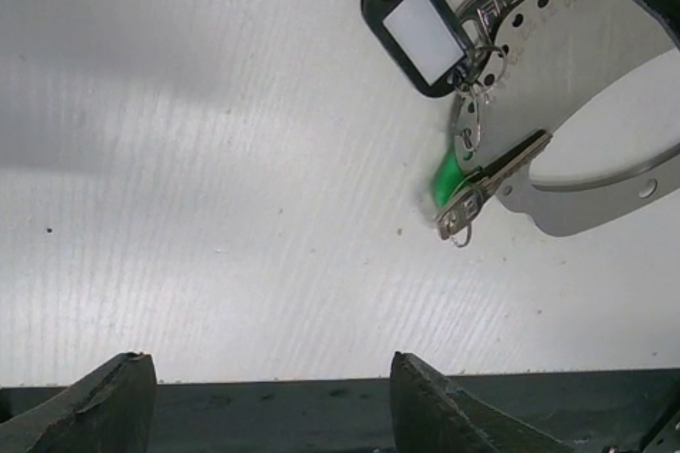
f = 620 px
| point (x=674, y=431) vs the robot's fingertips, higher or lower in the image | lower |
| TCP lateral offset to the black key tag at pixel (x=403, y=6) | right: 0.038 m |
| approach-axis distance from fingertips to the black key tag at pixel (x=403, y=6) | 0.098 m |
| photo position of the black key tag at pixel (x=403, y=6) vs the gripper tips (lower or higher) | higher |
